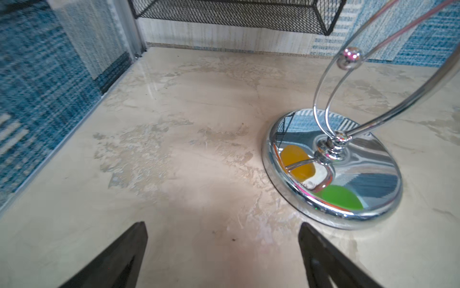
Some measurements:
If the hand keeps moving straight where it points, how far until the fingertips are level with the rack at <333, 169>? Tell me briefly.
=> 76 millimeters in the pointing direction.
